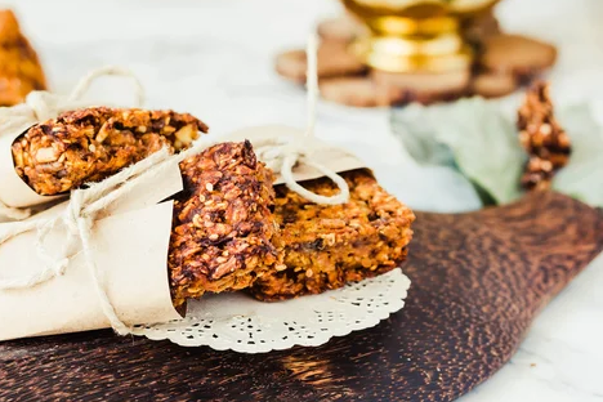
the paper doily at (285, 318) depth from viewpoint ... 46.5 centimeters.
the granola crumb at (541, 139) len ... 4.1 centimeters.
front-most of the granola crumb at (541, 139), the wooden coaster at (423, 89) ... The granola crumb.
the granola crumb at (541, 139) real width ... 1.9 centimeters.
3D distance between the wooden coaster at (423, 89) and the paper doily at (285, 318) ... 27.3 centimeters.
